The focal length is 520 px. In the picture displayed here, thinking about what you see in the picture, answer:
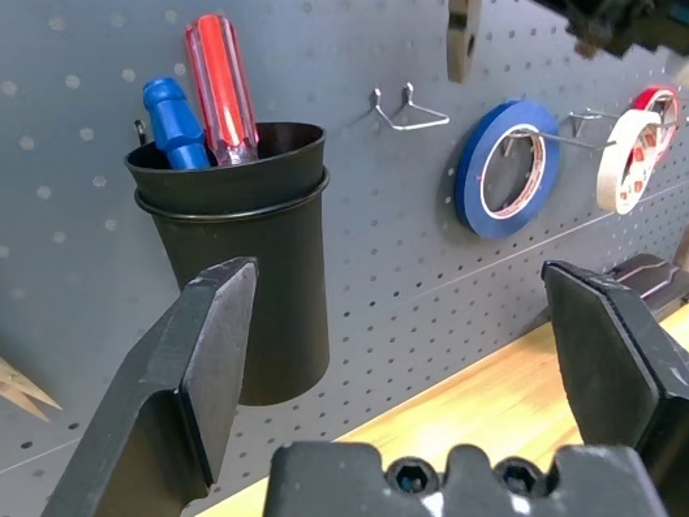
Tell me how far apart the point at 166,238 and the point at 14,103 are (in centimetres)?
9.3

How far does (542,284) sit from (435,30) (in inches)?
12.68

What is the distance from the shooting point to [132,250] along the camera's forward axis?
0.933ft

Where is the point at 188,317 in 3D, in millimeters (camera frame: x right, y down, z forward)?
(-29, 11, 98)

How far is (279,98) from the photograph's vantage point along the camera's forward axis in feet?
0.96

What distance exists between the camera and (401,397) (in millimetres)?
489

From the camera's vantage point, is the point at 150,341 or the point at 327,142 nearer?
the point at 150,341

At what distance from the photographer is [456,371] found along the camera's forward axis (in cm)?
52.6

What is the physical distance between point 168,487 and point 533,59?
15.88 inches

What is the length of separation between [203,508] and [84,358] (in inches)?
6.99

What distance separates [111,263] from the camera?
0.28 m

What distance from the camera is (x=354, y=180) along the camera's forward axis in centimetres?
34.8

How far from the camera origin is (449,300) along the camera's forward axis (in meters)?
0.47

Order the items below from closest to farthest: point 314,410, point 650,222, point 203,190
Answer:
point 203,190 < point 314,410 < point 650,222

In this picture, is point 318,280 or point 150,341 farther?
point 318,280

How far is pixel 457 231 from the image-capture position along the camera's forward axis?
431 millimetres

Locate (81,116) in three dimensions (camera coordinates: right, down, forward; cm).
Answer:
(-12.2, -6.6, 24.2)
